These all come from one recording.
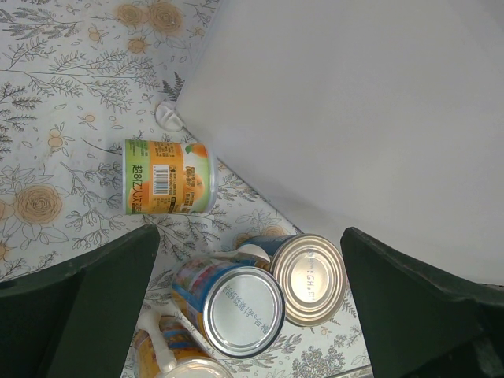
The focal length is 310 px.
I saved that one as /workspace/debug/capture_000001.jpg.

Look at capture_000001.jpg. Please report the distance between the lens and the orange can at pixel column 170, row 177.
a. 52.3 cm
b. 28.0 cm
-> b
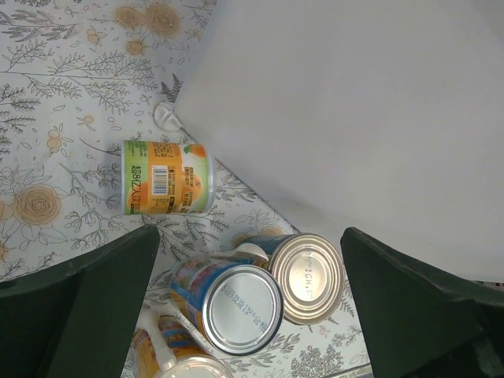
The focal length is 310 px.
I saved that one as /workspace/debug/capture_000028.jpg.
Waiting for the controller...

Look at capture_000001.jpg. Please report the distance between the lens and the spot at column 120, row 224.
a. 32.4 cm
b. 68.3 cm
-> a
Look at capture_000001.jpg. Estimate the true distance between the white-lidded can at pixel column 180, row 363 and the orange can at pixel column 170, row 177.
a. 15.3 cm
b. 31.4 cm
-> a
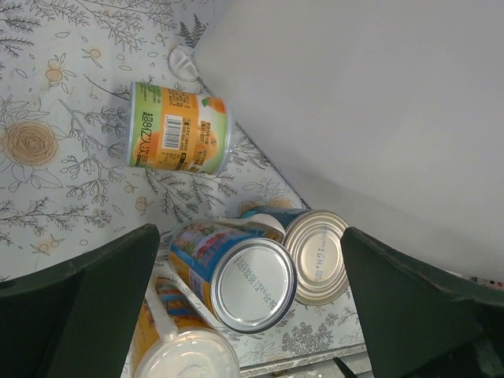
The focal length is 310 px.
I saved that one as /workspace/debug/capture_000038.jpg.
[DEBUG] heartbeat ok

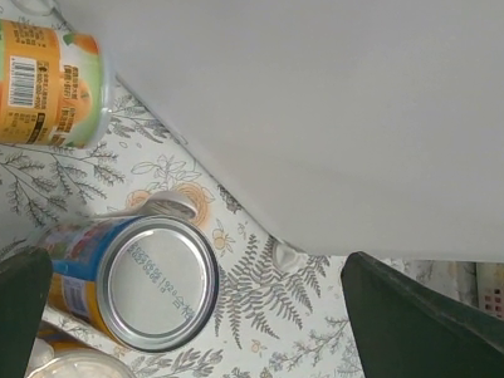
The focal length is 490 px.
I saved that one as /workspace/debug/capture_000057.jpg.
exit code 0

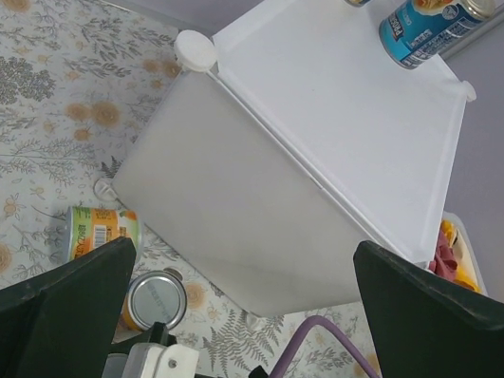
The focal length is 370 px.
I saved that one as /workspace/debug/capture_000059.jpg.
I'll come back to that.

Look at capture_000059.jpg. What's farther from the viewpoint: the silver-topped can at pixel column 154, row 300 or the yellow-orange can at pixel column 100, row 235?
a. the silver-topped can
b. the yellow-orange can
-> b
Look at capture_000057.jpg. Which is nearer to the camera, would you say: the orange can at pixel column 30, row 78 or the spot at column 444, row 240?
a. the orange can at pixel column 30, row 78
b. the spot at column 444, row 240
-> a
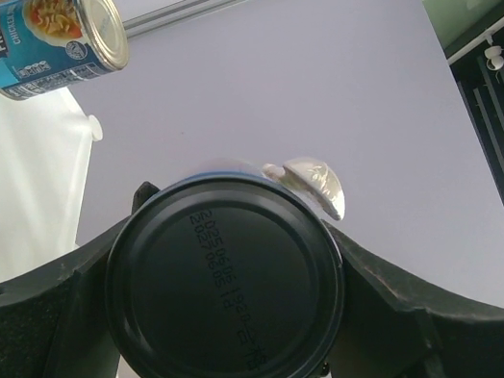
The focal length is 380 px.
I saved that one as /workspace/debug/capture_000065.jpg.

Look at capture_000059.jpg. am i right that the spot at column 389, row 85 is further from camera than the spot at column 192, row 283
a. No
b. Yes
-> a
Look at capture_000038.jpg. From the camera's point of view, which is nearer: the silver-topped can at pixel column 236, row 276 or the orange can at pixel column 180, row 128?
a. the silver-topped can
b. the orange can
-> a
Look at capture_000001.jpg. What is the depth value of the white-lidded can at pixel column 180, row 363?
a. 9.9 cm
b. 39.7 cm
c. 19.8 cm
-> c
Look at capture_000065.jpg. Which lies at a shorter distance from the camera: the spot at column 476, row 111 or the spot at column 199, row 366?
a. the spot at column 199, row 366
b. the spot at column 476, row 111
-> a
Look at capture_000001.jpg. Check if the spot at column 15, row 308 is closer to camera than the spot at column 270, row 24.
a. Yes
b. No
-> a
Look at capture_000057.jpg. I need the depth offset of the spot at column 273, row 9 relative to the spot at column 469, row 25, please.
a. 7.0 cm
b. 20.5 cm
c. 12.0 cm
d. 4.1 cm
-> d
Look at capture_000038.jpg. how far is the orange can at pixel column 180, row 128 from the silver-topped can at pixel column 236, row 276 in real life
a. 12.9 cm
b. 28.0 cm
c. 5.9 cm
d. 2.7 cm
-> a
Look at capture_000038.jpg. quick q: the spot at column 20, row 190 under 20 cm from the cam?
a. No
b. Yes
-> a
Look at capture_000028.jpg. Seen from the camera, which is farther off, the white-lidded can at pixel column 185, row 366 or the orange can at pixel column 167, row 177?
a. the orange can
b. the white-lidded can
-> a
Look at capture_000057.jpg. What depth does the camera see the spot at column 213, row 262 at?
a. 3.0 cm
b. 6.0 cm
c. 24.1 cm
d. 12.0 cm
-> c
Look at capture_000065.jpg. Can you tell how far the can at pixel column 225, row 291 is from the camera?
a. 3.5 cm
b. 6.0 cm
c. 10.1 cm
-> c
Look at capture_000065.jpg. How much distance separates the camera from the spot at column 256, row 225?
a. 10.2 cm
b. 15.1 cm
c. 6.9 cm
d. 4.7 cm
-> a
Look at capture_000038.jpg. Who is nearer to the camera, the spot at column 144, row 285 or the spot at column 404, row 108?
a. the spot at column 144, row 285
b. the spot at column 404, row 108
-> a
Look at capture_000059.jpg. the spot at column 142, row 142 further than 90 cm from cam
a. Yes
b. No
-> b
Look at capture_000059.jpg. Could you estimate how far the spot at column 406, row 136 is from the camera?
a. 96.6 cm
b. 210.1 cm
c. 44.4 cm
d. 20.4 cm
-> c
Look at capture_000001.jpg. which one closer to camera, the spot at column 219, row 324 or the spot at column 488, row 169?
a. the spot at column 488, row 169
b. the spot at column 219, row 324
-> a
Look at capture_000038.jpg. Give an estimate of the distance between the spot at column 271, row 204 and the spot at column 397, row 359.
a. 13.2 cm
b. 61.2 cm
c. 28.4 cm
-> c
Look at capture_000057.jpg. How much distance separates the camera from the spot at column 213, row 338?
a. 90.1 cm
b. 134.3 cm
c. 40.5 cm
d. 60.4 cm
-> c
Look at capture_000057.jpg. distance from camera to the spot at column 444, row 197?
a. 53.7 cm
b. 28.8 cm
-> b
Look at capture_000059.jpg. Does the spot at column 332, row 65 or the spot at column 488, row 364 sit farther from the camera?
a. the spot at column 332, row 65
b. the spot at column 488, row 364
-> a
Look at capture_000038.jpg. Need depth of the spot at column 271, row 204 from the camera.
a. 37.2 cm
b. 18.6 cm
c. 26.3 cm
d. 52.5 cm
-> a
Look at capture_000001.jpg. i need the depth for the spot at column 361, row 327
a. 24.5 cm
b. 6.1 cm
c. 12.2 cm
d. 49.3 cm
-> c
